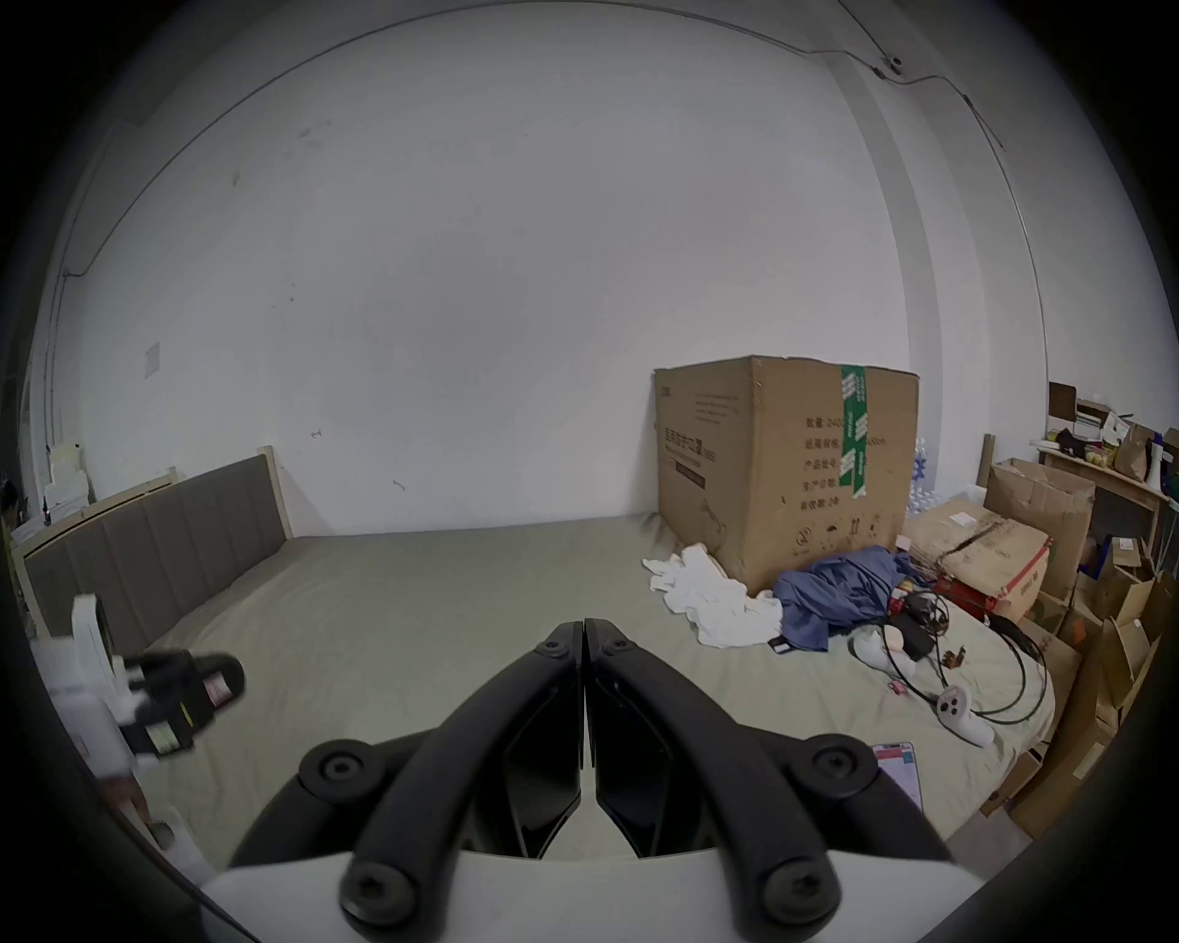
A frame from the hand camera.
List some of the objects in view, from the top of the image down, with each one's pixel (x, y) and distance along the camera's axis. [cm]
- large brown cardboard box: [773, 465]; 58.7 cm
- dark blue cloth: [837, 592]; 52.5 cm
- white cloth: [721, 609]; 58.6 cm

